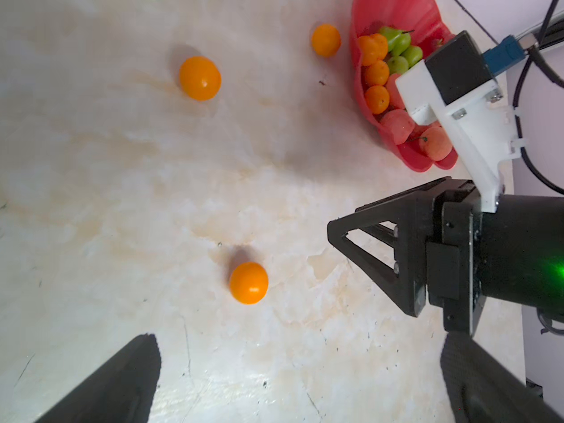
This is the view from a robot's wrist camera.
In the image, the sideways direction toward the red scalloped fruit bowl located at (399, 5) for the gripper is right.
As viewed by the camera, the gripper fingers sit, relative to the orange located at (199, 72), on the right.
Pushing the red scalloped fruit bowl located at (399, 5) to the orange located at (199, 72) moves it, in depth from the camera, closer
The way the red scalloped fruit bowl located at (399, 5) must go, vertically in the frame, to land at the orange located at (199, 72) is down.
